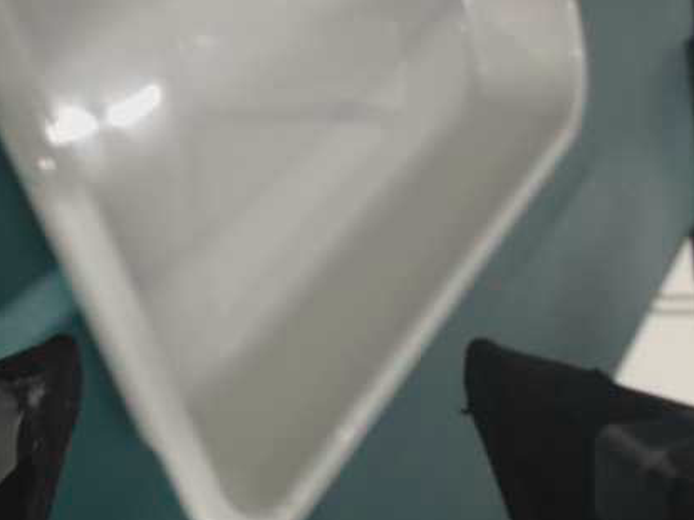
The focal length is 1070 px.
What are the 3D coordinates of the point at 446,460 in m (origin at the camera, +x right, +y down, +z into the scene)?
(0.045, 0.090, 0.479)

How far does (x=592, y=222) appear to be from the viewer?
621mm

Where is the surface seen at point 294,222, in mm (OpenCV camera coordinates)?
(-18, -13, 368)

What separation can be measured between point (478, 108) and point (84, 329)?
242 mm

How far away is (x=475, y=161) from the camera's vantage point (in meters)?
0.44

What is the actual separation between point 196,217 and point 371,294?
75 mm

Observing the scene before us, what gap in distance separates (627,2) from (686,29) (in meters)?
0.11

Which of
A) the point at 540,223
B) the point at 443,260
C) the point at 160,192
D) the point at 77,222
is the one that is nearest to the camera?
the point at 77,222

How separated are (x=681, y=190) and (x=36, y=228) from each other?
0.58 meters

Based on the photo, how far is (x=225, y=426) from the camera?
1.043ft

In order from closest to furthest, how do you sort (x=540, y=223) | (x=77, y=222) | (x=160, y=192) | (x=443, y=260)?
(x=77, y=222), (x=160, y=192), (x=443, y=260), (x=540, y=223)

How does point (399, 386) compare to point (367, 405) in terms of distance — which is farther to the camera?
point (399, 386)

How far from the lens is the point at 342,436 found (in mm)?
316

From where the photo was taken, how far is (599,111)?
617 millimetres

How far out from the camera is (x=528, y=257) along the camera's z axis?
21.62 inches

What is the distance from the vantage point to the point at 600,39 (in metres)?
0.61

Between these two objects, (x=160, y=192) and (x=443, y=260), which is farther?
(x=443, y=260)

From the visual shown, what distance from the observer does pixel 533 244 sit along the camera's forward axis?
0.55m

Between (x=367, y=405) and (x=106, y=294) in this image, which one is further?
(x=367, y=405)

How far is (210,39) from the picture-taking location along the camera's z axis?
326 mm

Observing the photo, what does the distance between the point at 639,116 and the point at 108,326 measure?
492 mm

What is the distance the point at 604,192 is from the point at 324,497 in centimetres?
31.5

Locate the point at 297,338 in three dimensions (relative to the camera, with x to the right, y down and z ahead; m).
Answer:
(-0.016, 0.026, 0.352)
